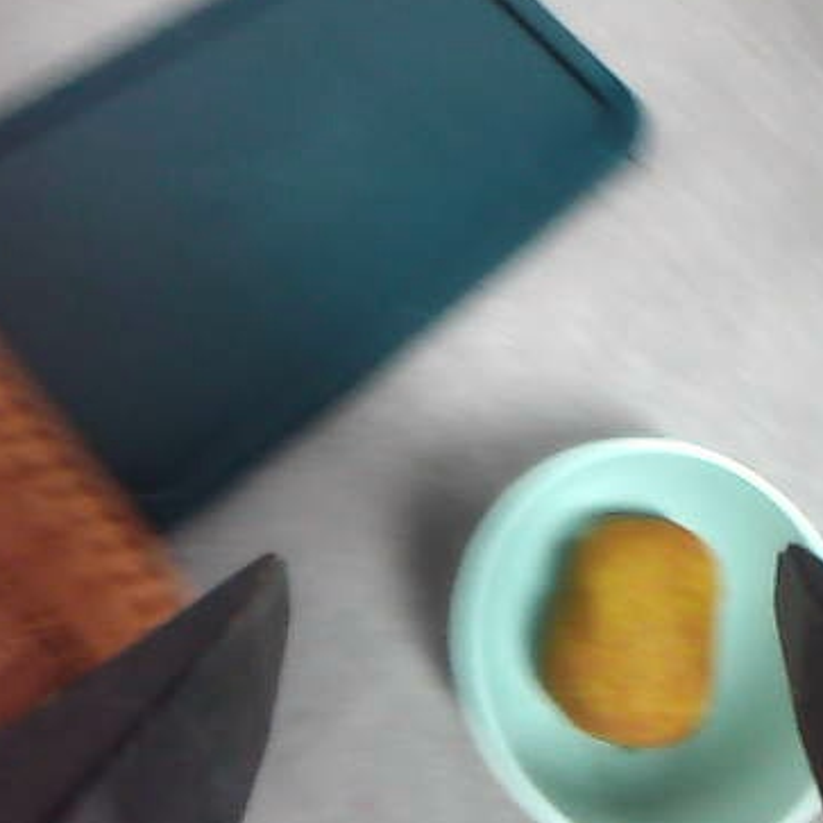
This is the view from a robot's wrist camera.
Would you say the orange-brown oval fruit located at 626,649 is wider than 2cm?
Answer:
Yes
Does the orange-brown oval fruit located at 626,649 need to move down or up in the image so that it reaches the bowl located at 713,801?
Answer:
down
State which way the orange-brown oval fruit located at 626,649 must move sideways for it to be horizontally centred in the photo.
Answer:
left
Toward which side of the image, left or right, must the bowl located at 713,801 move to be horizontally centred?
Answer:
left
